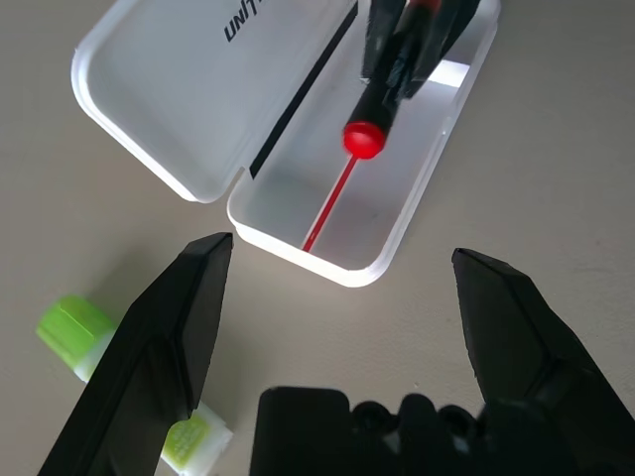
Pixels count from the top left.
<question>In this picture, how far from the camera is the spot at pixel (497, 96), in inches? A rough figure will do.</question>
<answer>9 inches</answer>
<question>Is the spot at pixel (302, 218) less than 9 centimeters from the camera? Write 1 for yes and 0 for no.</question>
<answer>0</answer>
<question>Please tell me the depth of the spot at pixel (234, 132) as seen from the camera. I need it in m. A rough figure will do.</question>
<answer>0.20 meters</answer>
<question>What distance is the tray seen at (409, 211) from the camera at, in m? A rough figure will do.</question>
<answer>0.20 meters</answer>
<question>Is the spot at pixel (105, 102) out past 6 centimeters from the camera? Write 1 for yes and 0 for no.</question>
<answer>1</answer>
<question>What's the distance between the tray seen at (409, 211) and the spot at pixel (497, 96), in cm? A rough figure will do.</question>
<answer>9 centimeters</answer>
